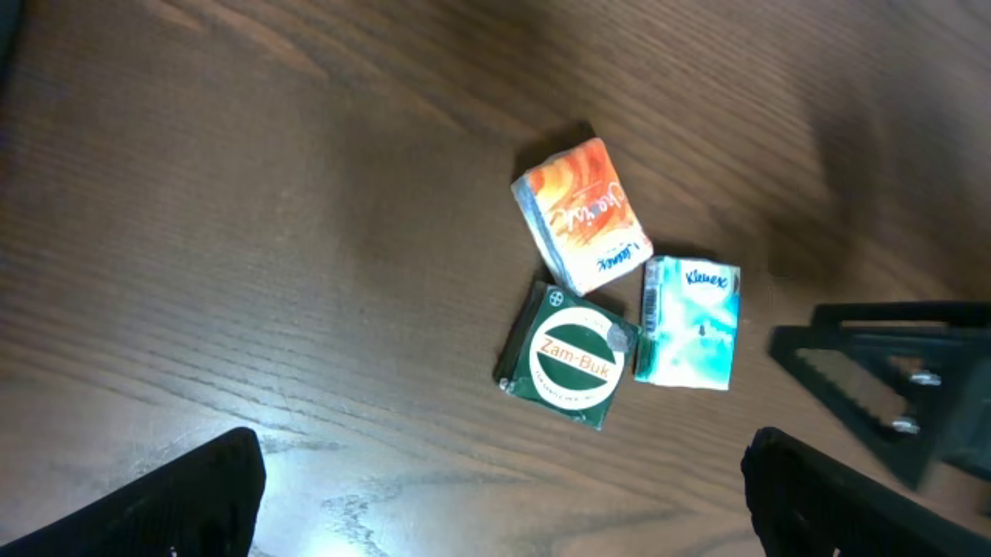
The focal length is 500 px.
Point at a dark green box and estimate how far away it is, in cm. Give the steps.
Pixel: (569, 348)
Edge pixels: (514, 331), (620, 378)
Apparent size = √((620 - 514)² + (378 - 331)²) = 116 px
Real size ≈ 6.6 cm
Distance = focal length × real size / apparent size = 500 × 6.6 / 116 = 28.4 cm
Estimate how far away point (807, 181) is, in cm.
34.5
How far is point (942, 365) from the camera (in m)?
0.185
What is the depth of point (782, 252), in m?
0.340
